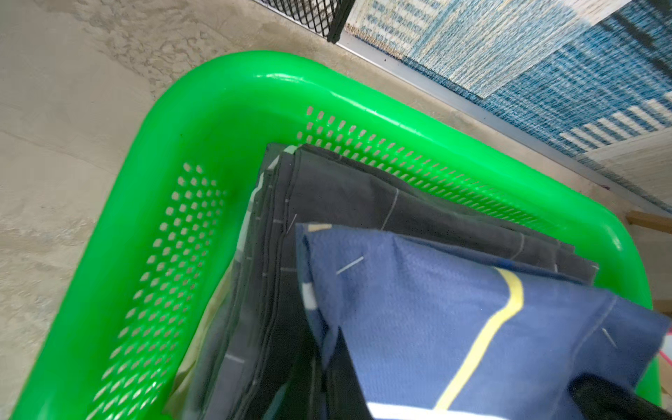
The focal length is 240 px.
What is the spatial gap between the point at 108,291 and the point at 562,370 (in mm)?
222

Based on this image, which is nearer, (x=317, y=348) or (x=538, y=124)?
(x=317, y=348)

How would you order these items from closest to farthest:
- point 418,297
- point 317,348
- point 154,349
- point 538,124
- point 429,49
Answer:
point 317,348 → point 418,297 → point 154,349 → point 429,49 → point 538,124

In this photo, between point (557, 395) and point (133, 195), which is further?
point (557, 395)

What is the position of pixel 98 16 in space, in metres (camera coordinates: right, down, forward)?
(-0.179, -0.138, 0.184)

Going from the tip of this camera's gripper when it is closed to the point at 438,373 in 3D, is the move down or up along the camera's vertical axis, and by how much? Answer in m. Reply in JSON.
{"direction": "down", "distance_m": 0.027}

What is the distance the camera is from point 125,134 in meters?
0.179

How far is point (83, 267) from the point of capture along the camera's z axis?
0.268ft

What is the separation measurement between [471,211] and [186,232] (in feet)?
0.624

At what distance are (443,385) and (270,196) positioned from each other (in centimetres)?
12.7

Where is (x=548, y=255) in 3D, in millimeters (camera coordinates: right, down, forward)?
(158, 34, 166)

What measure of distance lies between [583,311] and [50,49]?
1.255ft

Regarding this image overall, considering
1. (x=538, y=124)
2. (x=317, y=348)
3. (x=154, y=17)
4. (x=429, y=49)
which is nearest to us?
(x=317, y=348)

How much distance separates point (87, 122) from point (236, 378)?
198mm

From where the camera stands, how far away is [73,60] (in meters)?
0.175

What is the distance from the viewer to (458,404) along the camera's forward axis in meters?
0.120

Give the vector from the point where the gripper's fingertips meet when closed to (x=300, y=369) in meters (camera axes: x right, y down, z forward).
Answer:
(-0.008, -0.006, -0.028)

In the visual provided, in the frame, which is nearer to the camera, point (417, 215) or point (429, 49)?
point (417, 215)

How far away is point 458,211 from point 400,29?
205 mm

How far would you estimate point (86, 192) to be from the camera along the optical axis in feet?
0.546

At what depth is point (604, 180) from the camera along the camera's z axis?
39.5cm

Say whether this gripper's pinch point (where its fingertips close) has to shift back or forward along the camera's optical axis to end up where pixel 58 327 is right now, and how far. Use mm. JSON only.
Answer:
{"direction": "back", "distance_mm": 18}

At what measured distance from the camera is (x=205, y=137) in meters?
0.117

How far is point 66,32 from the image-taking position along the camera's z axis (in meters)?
0.176

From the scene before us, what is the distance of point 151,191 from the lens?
9.5 cm

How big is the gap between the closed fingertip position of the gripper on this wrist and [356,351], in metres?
0.023

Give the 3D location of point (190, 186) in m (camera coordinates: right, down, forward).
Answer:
(-0.071, -0.009, 0.123)
